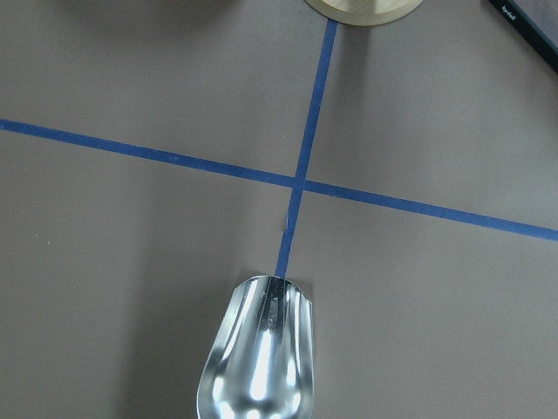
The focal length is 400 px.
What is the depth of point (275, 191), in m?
0.380
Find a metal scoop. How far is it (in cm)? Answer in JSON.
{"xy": [257, 358], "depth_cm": 35.1}
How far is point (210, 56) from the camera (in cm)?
38.3
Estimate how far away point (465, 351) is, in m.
0.375
